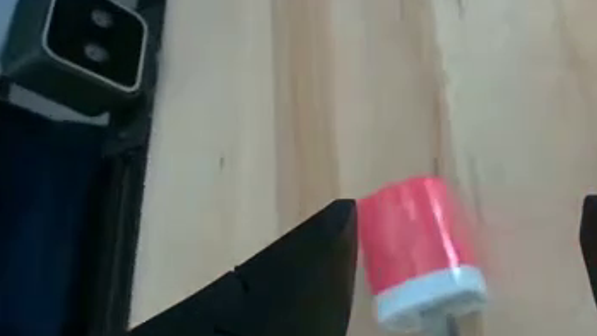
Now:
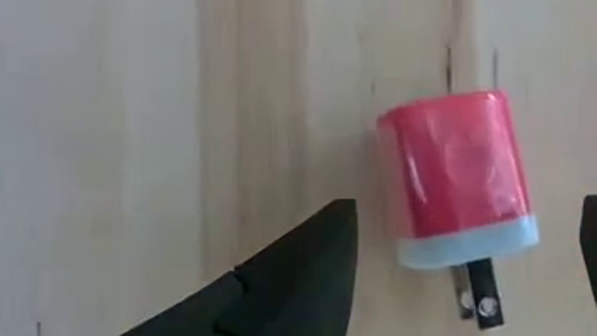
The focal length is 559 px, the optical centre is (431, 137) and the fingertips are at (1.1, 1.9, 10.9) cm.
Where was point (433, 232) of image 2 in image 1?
[391, 283]
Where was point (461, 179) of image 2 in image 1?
[408, 238]
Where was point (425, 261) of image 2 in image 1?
[390, 310]
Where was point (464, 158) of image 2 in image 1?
[415, 220]
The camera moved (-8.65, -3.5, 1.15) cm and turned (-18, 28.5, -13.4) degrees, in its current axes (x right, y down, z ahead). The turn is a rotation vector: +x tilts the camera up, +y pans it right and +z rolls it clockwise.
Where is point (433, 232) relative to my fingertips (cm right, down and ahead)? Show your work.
In image 1: (391, 283)
Lens distortion: small
Corrected for the turn = (391, 283) rotated by (18, -28.5, 13.4) degrees = (62, 60)
Disparity in x = 62 - 433 = -371 px
Pixels from centre = 62 - 431 = -369 px
Depth = (focal length * move right - pixels from centre * move ahead) / disparity = (559 * (-8.65) - (-369) * 1.15) / (-371) = (-4835.35 - (-424.35)) / (-371) = -4411 / (-371) = 11.9 cm
Right of the camera = (x - centre x) * depth / focal length = (433 - 431) * 11.9 / 559 = 0.0 cm
Down from the camera = (y - centre y) * depth / focal length = (232 - 137) * 11.9 / 559 = 2.0 cm
Offset = (right, down, depth) - fingertips = (0.0, 2.0, 11.9) - (1.1, 1.9, 10.9) = (-1.1, 0.1, 1.0) cm
Between the fingers? maybe
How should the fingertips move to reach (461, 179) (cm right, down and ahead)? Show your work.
In image 1: (408, 238)
Lens distortion: small
Corrected for the turn = (408, 238) rotated by (18, -28.5, 13.4) degrees = (93, 14)
Disparity in x = 93 - 461 = -368 px
Pixels from centre = 93 - 431 = -338 px
Depth = (focal length * move right - pixels from centre * move ahead) / disparity = (559 * (-8.65) - (-338) * 1.15) / (-368) = (-4835.35 - (-388.7)) / (-368) = -4446.65 / (-368) = 12.1 cm
Right of the camera = (x - centre x) * depth / focal length = (461 - 431) * 12.1 / 559 = 0.6 cm
Down from the camera = (y - centre y) * depth / focal length = (179 - 137) * 12.1 / 559 = 0.9 cm
Offset = (right, down, depth) - fingertips = (0.6, 0.9, 12.1) - (1.1, 1.9, 10.9) = (-0.5, -1.0, 1.2) cm
Between the fingers? maybe
